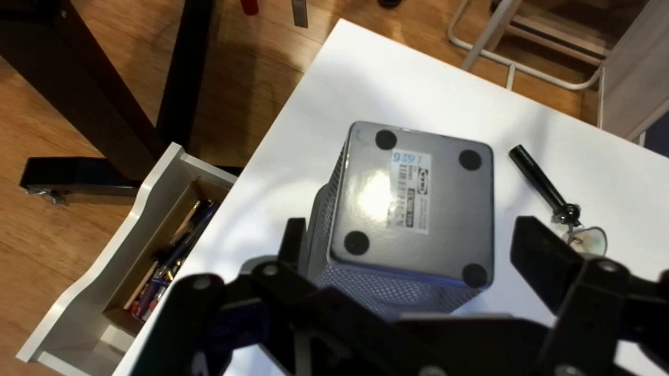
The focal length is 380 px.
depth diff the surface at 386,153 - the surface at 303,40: -1103 mm
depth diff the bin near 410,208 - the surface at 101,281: -357 mm
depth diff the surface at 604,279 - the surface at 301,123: -200 mm
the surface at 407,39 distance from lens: 1319 mm
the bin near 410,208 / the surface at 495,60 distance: 1289 mm
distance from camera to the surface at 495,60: 1273 mm
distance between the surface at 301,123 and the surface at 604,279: 239 mm
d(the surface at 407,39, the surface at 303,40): 357 mm
